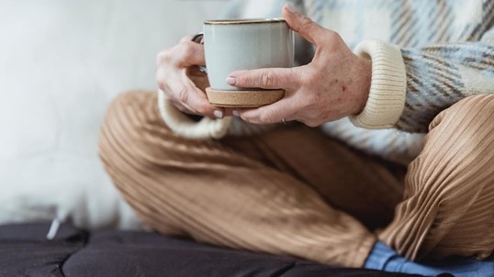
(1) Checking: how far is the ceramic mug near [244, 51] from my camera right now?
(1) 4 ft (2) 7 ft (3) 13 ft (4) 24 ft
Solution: (1)
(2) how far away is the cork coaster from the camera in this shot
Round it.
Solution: 4 ft.
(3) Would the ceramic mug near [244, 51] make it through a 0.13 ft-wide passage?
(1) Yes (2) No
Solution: (2)
